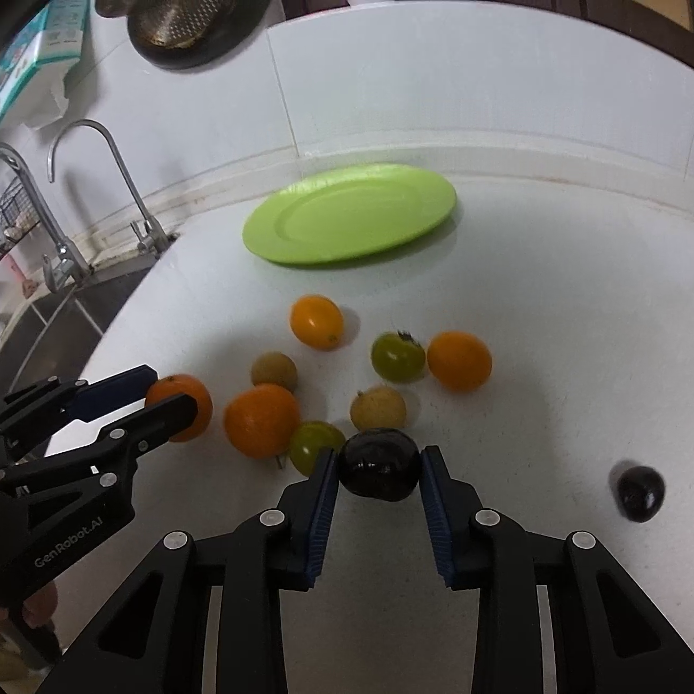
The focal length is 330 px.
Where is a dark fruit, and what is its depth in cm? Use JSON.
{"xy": [379, 472], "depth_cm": 10.4}
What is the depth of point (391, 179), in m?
0.338
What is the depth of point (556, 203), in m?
0.301
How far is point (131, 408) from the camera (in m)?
0.201
